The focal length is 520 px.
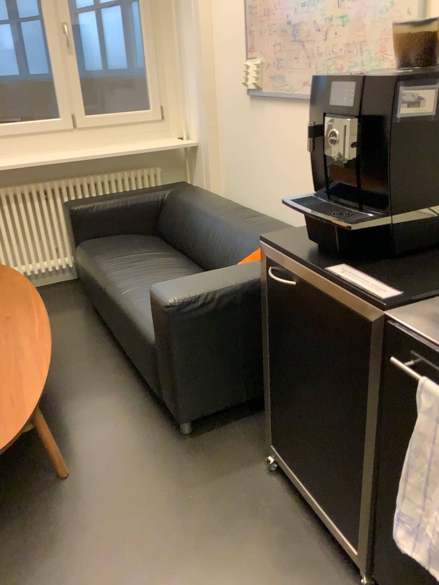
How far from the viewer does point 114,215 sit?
3.24 m

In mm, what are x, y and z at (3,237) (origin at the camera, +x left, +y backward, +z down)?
(1421, -3378, -363)

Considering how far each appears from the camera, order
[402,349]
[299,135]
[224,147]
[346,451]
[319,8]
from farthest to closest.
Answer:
[224,147] → [299,135] → [319,8] → [346,451] → [402,349]

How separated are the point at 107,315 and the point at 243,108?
132 cm

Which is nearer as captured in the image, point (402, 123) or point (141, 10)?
point (402, 123)

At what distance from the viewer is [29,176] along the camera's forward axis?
3.21 meters

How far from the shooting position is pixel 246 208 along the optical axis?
2.92 meters

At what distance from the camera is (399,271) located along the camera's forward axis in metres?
1.26

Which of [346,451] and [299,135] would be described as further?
[299,135]

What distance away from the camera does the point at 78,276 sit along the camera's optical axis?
3.56 m

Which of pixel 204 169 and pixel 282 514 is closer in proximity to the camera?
pixel 282 514

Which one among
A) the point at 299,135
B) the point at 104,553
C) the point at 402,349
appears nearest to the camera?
the point at 402,349

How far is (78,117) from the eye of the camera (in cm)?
343

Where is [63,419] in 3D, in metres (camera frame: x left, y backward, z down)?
(0.68, -2.26, 0.55)

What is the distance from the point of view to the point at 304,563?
158cm

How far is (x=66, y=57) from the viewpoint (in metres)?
3.25

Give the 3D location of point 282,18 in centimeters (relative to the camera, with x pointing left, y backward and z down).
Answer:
(-27, -219, -117)

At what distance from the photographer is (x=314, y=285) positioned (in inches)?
52.3

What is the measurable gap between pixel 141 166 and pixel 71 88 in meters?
0.66

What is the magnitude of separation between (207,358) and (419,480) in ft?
3.37

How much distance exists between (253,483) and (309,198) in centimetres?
105

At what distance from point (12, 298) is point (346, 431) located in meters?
1.79

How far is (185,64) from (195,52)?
14cm
